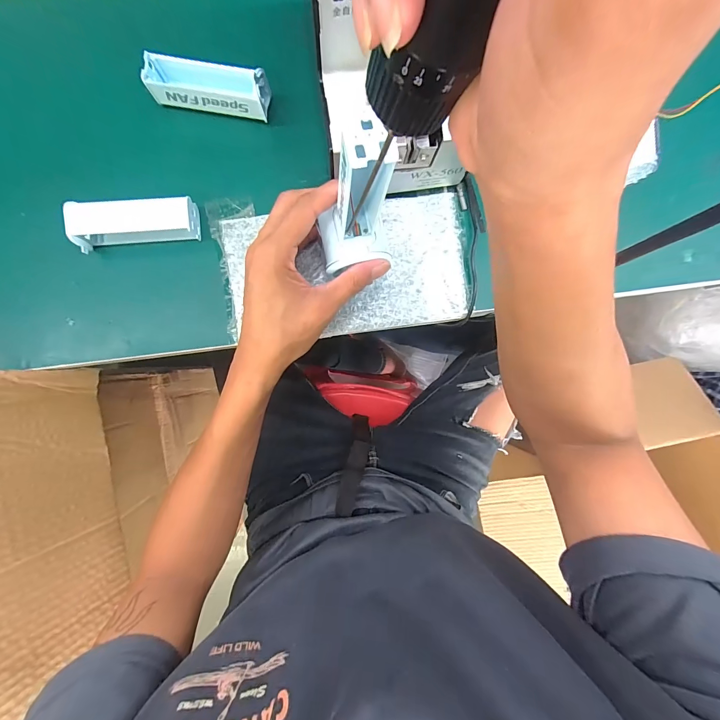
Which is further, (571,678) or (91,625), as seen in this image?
(91,625)

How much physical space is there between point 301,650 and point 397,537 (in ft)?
0.488

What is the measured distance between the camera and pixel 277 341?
26.0cm

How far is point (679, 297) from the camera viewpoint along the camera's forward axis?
686 mm

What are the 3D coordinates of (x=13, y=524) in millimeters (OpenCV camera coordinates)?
(-292, 138, 284)

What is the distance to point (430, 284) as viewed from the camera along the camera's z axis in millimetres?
321

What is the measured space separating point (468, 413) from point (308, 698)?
412mm

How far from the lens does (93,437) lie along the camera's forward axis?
0.343 meters

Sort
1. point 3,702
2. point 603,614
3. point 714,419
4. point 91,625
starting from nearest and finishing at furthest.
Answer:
point 603,614
point 3,702
point 91,625
point 714,419

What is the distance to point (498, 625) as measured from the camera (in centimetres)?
22.7

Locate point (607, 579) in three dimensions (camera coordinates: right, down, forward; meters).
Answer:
(0.146, 0.130, 0.199)

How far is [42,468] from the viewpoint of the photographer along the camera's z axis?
30.6cm

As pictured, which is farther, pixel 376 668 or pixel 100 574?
pixel 100 574

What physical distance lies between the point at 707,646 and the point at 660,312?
0.775m

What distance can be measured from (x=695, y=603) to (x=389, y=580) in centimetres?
20.1

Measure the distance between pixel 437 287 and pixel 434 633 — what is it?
272 mm

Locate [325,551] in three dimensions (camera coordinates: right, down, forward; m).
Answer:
(-0.035, 0.198, 0.346)

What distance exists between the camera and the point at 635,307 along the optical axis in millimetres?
759

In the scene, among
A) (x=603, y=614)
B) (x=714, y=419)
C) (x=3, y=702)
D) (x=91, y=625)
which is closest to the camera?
(x=603, y=614)

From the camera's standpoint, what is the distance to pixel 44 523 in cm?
30.0

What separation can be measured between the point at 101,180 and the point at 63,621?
56.9 cm

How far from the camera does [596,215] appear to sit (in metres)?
0.110

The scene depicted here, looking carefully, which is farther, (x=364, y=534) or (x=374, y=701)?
(x=364, y=534)
